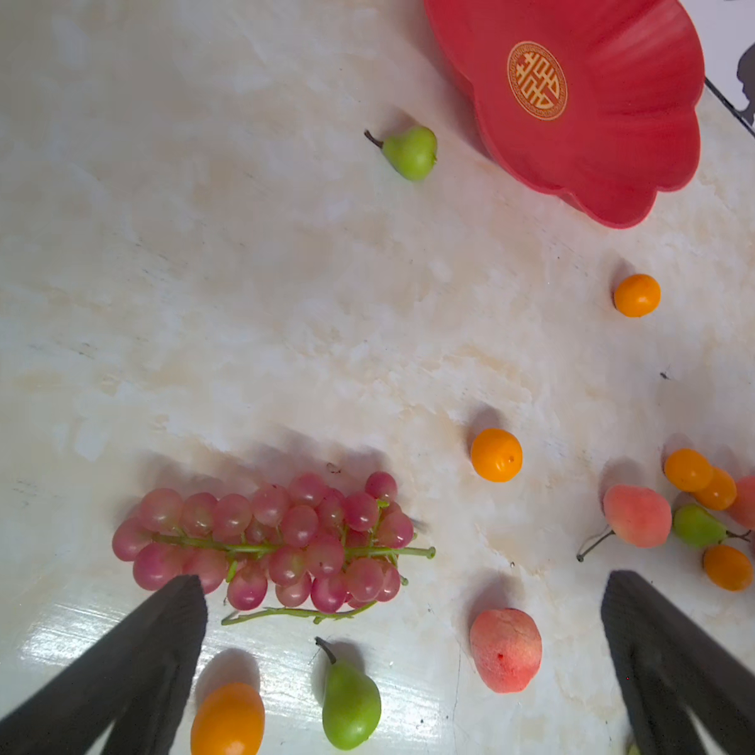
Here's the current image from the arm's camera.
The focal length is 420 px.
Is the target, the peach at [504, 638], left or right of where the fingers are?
Right.
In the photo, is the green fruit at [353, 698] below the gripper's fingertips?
Yes.
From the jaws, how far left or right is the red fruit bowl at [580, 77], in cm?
Right 15.9 cm.
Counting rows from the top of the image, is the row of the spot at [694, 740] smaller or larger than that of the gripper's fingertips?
Larger.
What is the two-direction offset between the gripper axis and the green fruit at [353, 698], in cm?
Left 2.2 cm; down 15.7 cm.
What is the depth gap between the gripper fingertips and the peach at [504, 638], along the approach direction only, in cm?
About 9.1 cm.
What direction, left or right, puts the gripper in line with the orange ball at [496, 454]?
Right.
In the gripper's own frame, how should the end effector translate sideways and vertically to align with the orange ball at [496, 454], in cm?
Right 6.2 cm; down 7.8 cm.
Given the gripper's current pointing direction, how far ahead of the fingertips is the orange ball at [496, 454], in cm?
About 14.7 cm.
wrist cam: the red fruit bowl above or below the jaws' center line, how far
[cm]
Up 12.8 cm.
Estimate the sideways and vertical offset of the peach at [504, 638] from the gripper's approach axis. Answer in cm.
Right 6.3 cm; down 16.0 cm.
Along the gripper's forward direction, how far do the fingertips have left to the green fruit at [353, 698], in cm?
About 6.1 cm.
